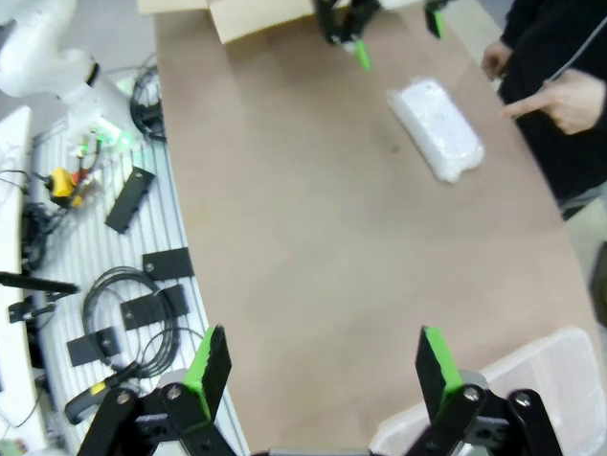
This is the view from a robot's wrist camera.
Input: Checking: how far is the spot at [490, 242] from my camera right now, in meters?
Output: Approximately 0.475 m
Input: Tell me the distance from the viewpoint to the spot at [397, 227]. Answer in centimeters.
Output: Approximately 49.6 cm
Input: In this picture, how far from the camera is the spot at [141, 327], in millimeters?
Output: Approximately 627 mm
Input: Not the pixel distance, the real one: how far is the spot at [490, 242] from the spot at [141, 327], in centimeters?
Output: Approximately 65.5 cm
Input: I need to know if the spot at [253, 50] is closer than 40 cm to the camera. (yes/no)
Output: No
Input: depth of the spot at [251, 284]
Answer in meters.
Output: Approximately 0.496 m
